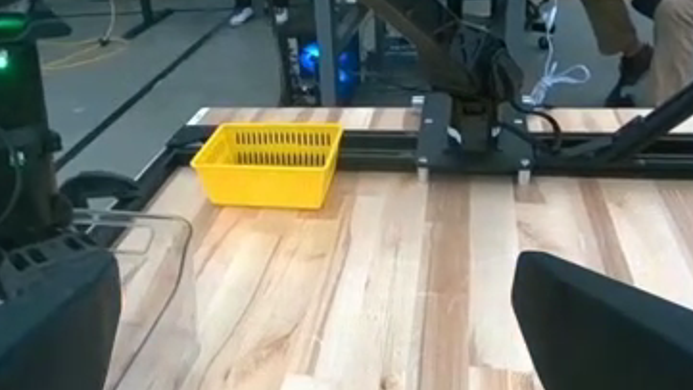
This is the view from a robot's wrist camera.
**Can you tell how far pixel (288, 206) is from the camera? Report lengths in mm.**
I'd say 681 mm.

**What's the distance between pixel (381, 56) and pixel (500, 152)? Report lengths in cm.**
It's about 233 cm.

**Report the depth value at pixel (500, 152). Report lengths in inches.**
About 28 in.

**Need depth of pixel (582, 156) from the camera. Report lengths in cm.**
I'd say 70 cm.

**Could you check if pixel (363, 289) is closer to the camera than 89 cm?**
Yes

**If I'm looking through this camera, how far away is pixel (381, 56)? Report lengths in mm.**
Roughly 2968 mm.

